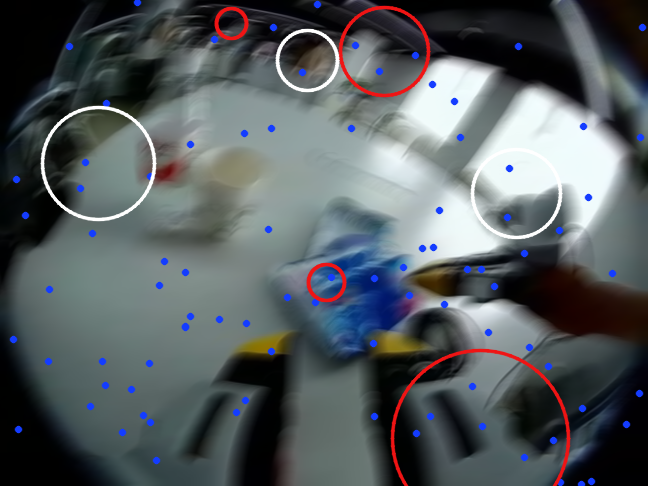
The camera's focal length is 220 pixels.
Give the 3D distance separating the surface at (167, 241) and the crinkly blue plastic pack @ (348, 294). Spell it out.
Seven inches.

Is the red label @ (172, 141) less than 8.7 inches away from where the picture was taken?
Yes.

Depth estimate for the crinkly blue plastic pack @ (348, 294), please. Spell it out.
Eight inches.

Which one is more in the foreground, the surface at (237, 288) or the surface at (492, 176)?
The surface at (237, 288).

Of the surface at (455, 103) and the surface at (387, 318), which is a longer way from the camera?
The surface at (455, 103).

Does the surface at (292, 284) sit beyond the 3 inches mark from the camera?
Yes.

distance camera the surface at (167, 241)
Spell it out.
Seven inches.

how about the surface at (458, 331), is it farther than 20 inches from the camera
No.

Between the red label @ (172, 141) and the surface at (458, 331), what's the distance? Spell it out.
Sixteen inches.

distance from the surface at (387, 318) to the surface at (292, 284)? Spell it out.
Four inches.

